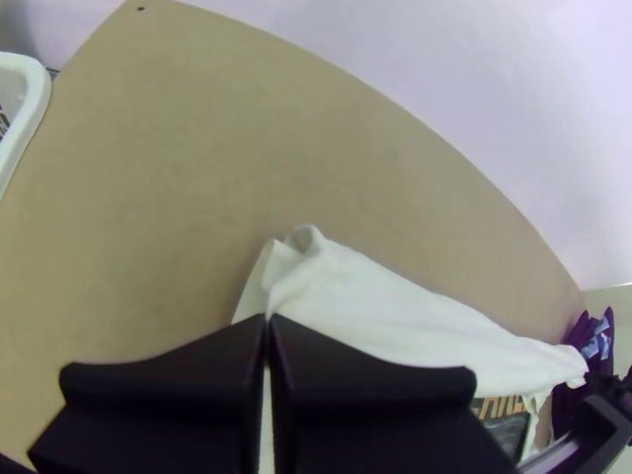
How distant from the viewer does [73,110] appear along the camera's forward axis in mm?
158

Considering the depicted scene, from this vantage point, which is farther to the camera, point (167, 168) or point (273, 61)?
point (273, 61)

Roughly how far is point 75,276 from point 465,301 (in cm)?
35.7

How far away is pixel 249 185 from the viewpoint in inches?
8.35

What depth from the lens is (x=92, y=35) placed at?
170 mm

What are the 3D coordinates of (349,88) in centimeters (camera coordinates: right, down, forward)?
(3.9, -14.9, 27.9)

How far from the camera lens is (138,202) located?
17.4 centimetres

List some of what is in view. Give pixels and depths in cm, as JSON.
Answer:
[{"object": "white cloth", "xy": [393, 306], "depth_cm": 24.6}]

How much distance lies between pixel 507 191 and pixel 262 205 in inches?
22.64

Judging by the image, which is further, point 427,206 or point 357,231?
point 427,206

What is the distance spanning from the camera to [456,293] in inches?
11.62

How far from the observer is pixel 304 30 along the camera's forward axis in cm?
35.6

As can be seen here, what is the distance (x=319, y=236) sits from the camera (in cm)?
22.3

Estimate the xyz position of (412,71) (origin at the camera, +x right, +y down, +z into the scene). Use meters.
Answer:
(0.152, -0.240, 0.384)

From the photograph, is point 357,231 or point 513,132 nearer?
point 357,231

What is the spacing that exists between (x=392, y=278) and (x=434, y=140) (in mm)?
180

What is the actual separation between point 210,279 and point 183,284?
1.8 cm

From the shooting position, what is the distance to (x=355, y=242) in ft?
0.80
